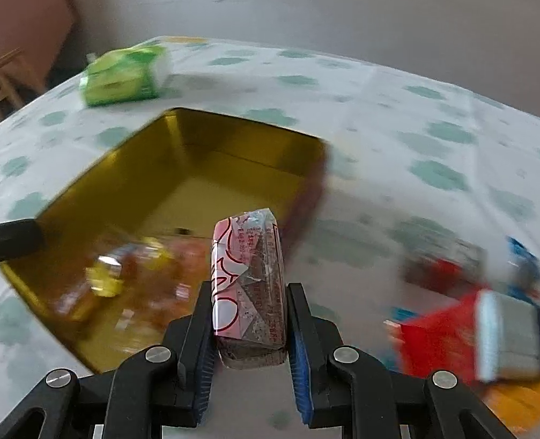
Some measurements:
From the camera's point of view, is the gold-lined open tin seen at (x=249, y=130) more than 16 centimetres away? yep
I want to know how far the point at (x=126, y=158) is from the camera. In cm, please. 29.3 centimetres
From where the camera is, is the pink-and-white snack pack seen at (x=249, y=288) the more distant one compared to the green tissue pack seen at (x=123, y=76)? nope
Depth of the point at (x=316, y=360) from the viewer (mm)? 78 millimetres
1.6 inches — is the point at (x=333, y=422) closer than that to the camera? nope
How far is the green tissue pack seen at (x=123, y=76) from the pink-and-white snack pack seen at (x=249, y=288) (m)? 0.457 metres
